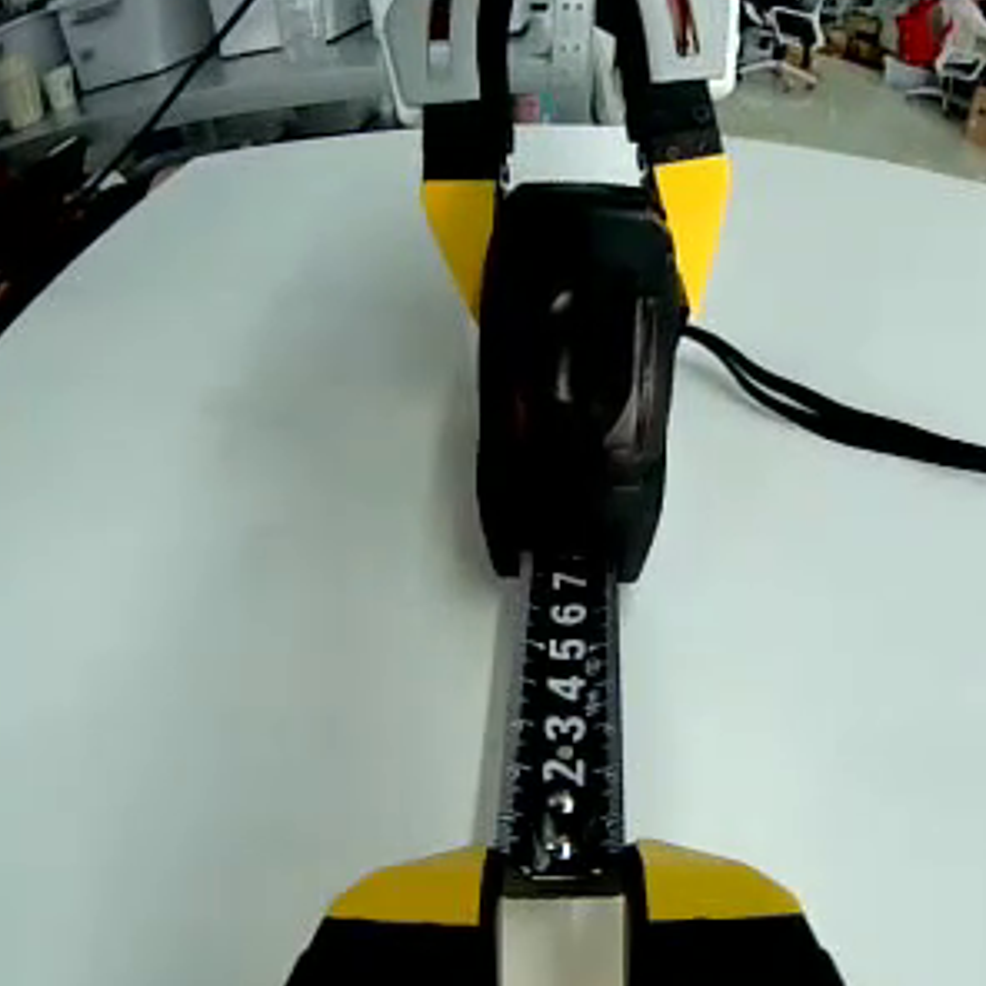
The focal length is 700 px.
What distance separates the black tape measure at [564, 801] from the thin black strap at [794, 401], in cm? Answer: Close to 17.1 cm.
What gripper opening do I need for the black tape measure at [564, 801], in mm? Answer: The black tape measure at [564, 801]: about 21 mm.
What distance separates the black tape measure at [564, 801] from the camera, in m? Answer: That's 0.123 m.
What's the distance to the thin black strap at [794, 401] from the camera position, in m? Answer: The thin black strap at [794, 401] sits about 0.241 m away.
